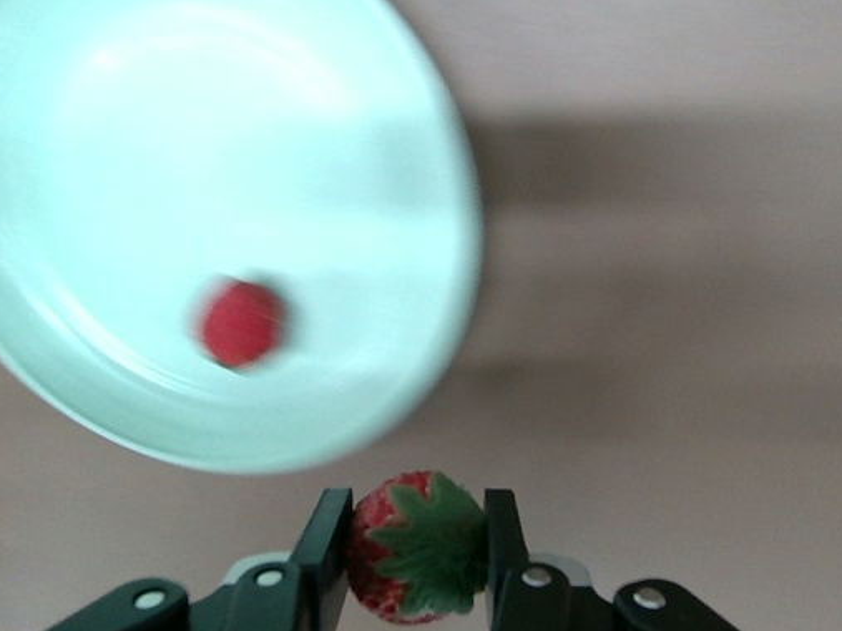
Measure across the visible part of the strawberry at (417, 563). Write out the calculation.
True span ≈ 3.2 cm
Edges: (417, 472), (417, 623)
Span in pixels = 623 - 472 = 151 px
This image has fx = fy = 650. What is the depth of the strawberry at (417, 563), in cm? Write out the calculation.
Distance from the camera = focal length × true span / span in pixels = 650 × 3.2 / 151 = 13.8 cm
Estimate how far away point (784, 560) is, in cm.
24.9
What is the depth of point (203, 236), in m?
0.232
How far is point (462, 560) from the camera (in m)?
0.141
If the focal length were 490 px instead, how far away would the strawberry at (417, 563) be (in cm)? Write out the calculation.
Distance from the camera = focal length × true span / span in pixels = 490 × 3.2 / 151 = 10.4 cm
